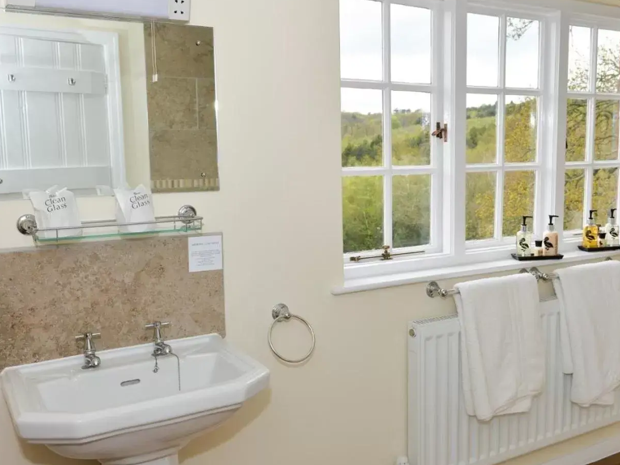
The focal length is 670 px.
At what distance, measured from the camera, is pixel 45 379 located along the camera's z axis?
175cm

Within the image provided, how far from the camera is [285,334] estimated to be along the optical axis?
7.09 feet

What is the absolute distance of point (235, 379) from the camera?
1700 millimetres

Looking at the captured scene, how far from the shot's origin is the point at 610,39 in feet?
9.97

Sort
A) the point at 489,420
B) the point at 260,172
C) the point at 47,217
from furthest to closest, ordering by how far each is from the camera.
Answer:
1. the point at 489,420
2. the point at 260,172
3. the point at 47,217

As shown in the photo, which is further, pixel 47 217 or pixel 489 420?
pixel 489 420

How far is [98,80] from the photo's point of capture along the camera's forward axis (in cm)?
183

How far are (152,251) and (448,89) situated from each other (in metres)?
1.31

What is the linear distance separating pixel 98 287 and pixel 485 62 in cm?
175

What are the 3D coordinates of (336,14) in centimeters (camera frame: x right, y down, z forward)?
(9, -70, 215)

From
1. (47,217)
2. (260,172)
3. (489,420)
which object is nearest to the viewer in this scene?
(47,217)

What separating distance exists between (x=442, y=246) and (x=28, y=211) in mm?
1536

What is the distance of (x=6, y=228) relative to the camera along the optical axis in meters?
1.74

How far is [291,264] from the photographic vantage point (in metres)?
2.14

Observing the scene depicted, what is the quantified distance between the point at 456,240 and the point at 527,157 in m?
0.57

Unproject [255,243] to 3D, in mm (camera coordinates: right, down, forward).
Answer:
(-167, 35, 2075)

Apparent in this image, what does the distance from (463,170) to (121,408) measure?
5.35ft

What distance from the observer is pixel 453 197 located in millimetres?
2592

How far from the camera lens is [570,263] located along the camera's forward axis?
279cm

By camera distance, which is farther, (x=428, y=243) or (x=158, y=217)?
(x=428, y=243)

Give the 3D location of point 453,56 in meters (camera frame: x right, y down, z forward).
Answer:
(0.55, -0.67, 2.54)

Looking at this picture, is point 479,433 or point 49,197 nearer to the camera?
point 49,197

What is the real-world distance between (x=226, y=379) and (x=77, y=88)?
2.83ft
